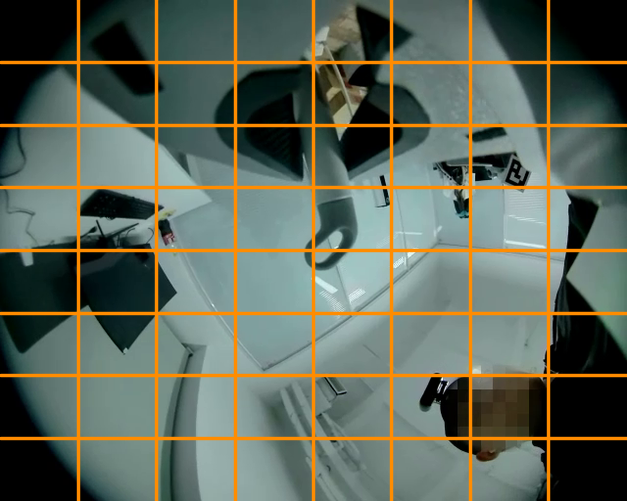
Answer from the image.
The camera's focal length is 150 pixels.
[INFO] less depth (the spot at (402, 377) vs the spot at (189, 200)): The spot at (189, 200).
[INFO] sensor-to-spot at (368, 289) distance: 1.68 m.
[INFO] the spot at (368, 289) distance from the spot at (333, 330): 0.63 m.
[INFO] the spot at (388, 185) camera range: 1.63 m.
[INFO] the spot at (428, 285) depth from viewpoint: 2.36 m.
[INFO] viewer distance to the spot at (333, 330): 1.51 m.
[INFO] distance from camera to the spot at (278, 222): 1.15 m.
